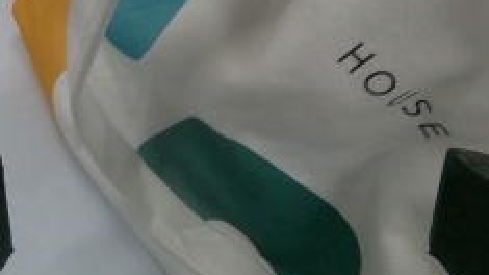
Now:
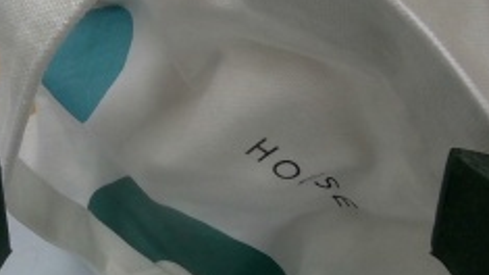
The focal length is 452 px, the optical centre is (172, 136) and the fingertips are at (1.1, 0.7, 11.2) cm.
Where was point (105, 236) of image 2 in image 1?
[153, 186]
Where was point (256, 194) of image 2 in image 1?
[339, 119]
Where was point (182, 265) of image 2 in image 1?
[232, 224]
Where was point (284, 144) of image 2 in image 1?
[382, 50]
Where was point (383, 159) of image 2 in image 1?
out of view
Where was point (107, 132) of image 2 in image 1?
[165, 66]
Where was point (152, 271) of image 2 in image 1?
[201, 230]
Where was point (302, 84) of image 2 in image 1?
out of view
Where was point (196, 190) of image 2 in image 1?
[271, 115]
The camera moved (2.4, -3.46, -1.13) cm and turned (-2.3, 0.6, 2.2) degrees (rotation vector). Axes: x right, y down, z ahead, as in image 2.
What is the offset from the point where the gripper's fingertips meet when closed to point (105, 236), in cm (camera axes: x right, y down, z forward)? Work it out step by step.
Same point in image 1: (153, 186)
Lens distortion: small
Corrected for the turn = (153, 186) rotated by (2.3, -0.6, -2.2) degrees = (150, 169)
Shift in y = 169 - 236 = -67 px
Pixels from centre = 169 - 136 = 33 px
Depth = (focal length * move down - pixels from centre * move ahead) / shift = (452 * (-3.46) - 33 * (-1.13)) / (-67) = (-1563.92 - (-37.29)) / (-67) = -1526.63 / (-67) = 22.8 cm
Right of the camera = (x - centre x) * depth / focal length = (105 - 172) * 22.8 / 452 = -3.4 cm
Down from the camera = (y - centre y) * depth / focal length = (236 - 136) * 22.8 / 452 = 5.0 cm
Offset = (right, down, depth) - fingertips = (-3.4, 5.0, 22.8) - (1.1, 0.7, 11.2) = (-4.5, 4.3, 11.6) cm
Would the fingertips close on that exact spot? no
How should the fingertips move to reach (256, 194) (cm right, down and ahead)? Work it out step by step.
Same point in image 1: (339, 119)
Lens distortion: small
Corrected for the turn = (339, 119) rotated by (2.3, -0.6, -2.2) degrees = (333, 95)
Shift in y = 95 - 194 = -99 px
Pixels from centre = 95 - 136 = -41 px
Depth = (focal length * move down - pixels from centre * move ahead) / shift = (452 * (-3.46) - (-41) * (-1.13)) / (-99) = (-1563.92 - 46.33) / (-99) = -1610.25 / (-99) = 16.3 cm
Right of the camera = (x - centre x) * depth / focal length = (256 - 172) * 16.3 / 452 = 3.0 cm
Down from the camera = (y - centre y) * depth / focal length = (194 - 136) * 16.3 / 452 = 2.1 cm
Offset = (right, down, depth) - fingertips = (3.0, 2.1, 16.3) - (1.1, 0.7, 11.2) = (1.9, 1.4, 5.1) cm
Would the fingertips close on that exact spot? no
